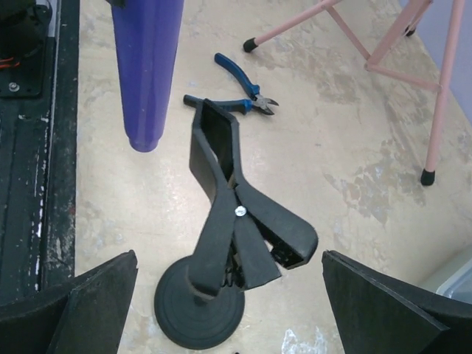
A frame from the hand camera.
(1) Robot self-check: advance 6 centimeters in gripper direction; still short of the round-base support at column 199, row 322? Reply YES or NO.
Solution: YES
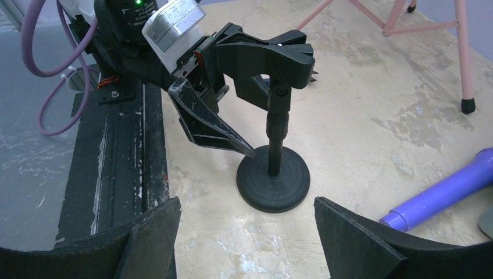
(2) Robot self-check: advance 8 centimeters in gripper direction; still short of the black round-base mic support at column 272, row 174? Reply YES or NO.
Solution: YES
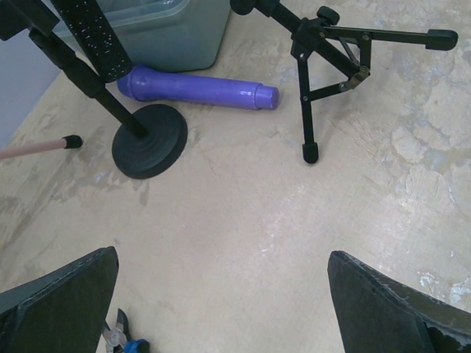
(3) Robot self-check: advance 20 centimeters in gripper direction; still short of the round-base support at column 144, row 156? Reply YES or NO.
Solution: YES
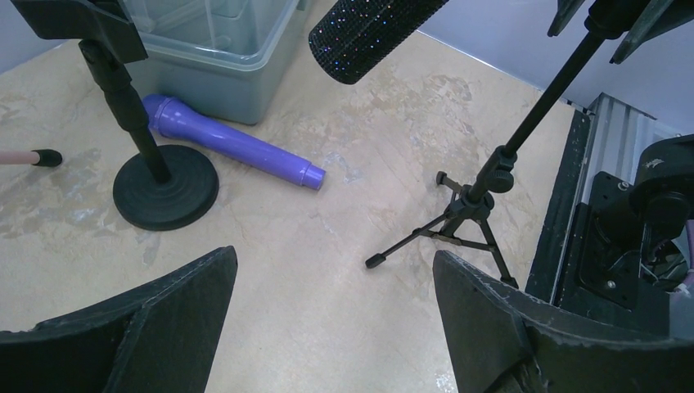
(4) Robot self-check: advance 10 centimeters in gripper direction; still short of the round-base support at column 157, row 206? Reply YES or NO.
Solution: YES
